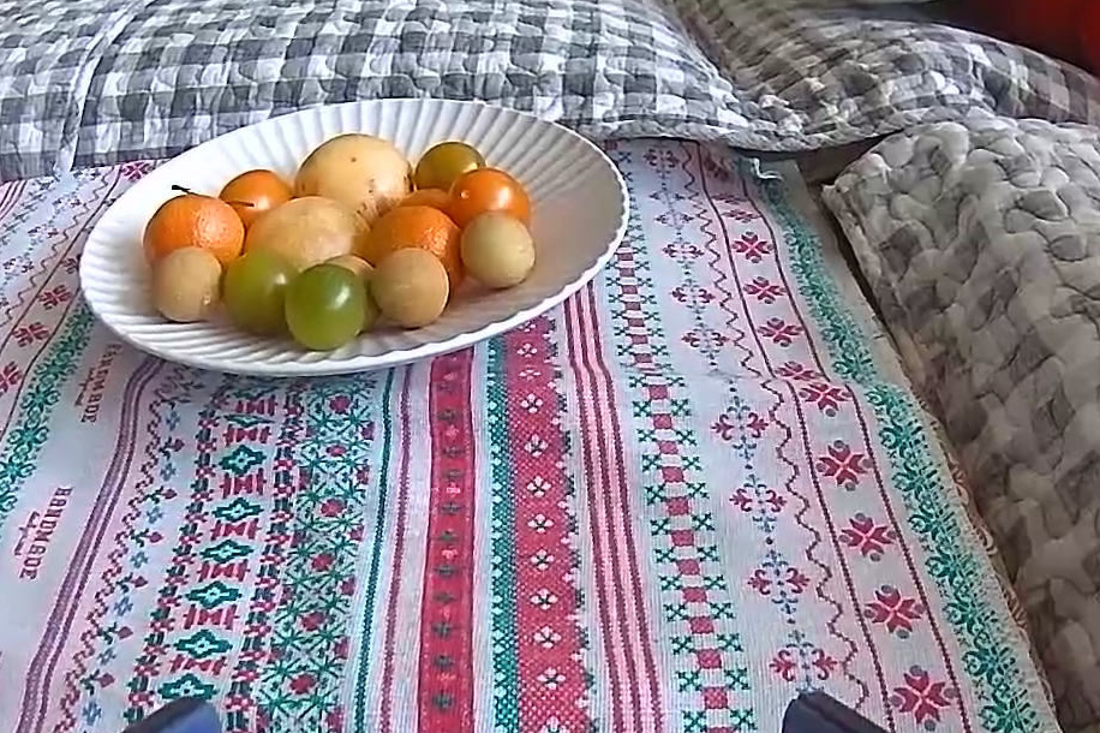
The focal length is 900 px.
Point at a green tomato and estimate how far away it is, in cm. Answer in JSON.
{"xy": [324, 307], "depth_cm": 27.1}
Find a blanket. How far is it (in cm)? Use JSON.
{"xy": [504, 611], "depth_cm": 24.3}
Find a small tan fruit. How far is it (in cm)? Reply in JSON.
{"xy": [184, 285], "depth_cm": 28.5}
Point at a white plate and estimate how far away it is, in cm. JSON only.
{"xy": [578, 198], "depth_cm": 33.8}
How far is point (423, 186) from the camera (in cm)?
35.5
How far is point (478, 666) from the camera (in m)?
0.23
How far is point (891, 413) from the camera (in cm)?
28.0
